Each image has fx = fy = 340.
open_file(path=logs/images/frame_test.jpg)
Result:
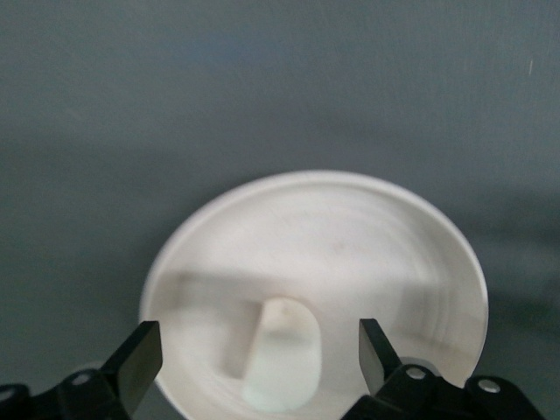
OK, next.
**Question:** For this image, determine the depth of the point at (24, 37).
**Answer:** 17 centimeters.

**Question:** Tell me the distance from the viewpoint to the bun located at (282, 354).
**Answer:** 20 centimeters.

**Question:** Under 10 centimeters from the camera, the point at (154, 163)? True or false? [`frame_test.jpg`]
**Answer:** False.

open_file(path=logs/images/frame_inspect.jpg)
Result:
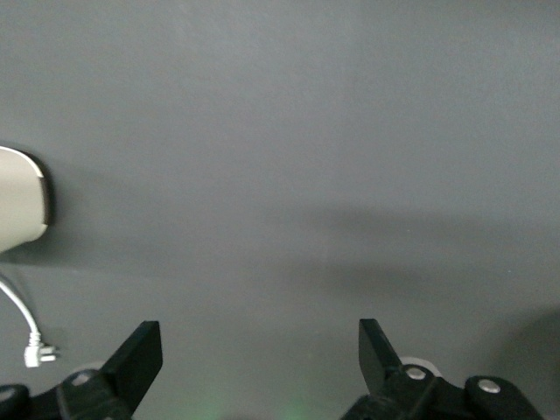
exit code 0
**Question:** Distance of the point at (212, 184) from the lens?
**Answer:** 47 centimeters.

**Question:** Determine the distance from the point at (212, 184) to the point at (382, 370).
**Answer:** 39 centimeters.

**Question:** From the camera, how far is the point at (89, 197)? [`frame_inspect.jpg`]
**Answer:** 49 centimeters.

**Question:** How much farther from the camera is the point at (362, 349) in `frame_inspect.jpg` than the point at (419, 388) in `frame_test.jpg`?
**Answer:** 4 centimeters.

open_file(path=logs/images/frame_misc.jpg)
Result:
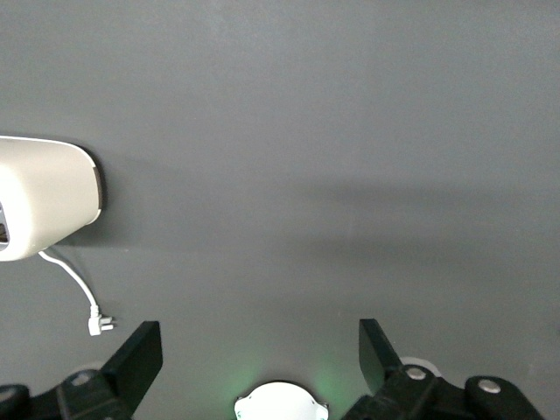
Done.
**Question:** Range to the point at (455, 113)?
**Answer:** 48 centimeters.

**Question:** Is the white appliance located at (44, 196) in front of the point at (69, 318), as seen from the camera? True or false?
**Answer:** True.

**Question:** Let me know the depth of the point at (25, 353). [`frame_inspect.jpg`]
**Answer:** 55 centimeters.

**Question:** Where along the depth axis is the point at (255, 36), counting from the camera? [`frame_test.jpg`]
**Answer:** 17 centimeters.

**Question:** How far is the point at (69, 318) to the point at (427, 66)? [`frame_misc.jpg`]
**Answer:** 76 centimeters.

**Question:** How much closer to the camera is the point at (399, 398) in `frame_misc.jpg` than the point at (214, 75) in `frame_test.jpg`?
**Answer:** 8 centimeters.

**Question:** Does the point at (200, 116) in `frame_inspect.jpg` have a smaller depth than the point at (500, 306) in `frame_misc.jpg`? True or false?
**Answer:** True.

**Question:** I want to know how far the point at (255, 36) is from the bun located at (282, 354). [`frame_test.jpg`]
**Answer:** 18 centimeters.

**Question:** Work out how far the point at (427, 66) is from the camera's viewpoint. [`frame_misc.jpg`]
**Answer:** 46 centimeters.

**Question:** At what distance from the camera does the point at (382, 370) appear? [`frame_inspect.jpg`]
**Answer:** 11 centimeters.

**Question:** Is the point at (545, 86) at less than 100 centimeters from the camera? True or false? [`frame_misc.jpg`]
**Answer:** True.

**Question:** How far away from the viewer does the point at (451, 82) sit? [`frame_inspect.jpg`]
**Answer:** 42 centimeters.

